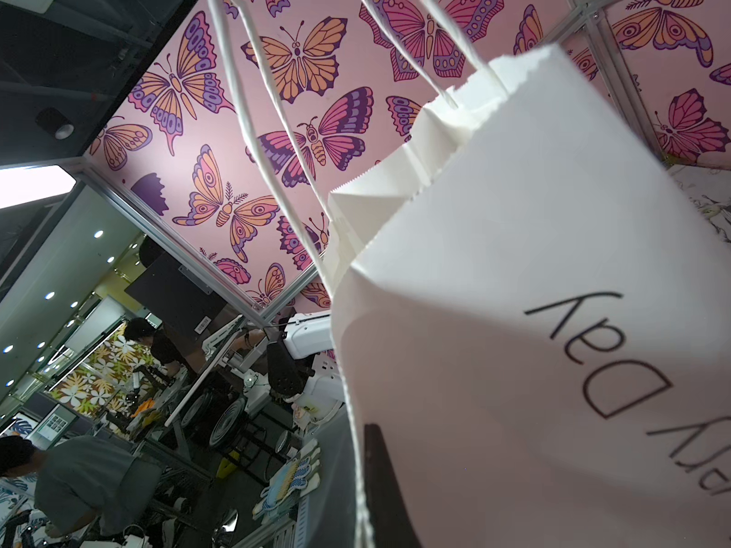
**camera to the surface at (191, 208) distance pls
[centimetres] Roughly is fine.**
76

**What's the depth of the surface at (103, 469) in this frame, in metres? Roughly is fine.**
2.00

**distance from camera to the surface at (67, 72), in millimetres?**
2285

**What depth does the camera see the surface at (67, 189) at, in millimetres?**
587

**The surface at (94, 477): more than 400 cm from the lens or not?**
no

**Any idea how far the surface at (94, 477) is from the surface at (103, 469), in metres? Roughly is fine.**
0.06

